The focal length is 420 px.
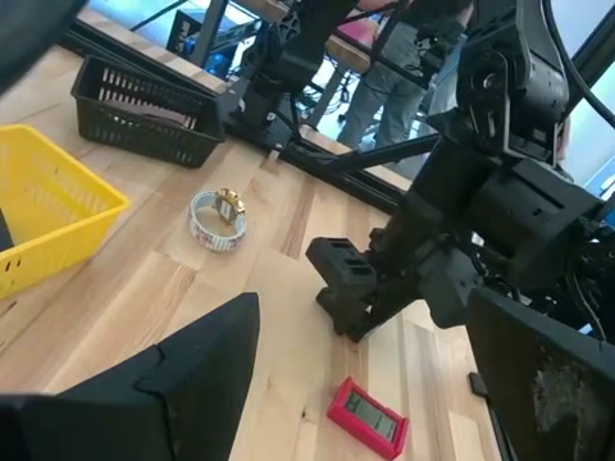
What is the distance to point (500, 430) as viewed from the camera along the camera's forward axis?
0.394 metres

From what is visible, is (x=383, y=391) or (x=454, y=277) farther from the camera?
(x=383, y=391)

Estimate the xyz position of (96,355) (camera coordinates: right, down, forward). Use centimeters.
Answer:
(-14.1, 8.4, 28.3)

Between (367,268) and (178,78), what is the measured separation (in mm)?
472

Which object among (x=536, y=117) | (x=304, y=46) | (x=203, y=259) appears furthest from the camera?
(x=304, y=46)

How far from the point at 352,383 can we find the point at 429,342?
14.8 cm

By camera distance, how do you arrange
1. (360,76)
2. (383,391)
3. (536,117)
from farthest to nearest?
(360,76), (383,391), (536,117)

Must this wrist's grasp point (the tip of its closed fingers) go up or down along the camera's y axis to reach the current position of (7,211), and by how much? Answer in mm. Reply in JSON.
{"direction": "up", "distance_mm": 35}

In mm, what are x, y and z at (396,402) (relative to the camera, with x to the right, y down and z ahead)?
(80, 155, 366)

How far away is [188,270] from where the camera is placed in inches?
14.87

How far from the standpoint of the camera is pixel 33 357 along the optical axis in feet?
0.869

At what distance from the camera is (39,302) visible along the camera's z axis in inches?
11.57

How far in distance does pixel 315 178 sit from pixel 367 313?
11.47 inches

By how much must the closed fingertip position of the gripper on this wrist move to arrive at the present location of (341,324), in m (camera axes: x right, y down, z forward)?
(0.017, 0.071, 0.289)

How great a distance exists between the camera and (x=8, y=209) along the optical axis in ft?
1.107

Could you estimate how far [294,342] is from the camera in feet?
1.208

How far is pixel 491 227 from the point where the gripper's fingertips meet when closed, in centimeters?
19.9

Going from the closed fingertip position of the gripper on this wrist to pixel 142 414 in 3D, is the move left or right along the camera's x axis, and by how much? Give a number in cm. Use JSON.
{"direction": "left", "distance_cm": 3.7}

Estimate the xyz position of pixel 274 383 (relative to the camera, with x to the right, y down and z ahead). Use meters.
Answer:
(-0.025, 0.120, 0.327)

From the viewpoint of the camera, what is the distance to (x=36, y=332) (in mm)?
278

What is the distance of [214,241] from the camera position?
1.336 ft

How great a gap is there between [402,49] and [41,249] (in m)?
1.866

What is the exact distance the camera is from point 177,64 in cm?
71.1

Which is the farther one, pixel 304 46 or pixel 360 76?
pixel 360 76

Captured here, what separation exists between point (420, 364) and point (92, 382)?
403 mm

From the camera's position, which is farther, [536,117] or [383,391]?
[383,391]

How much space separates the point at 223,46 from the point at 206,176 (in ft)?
7.088
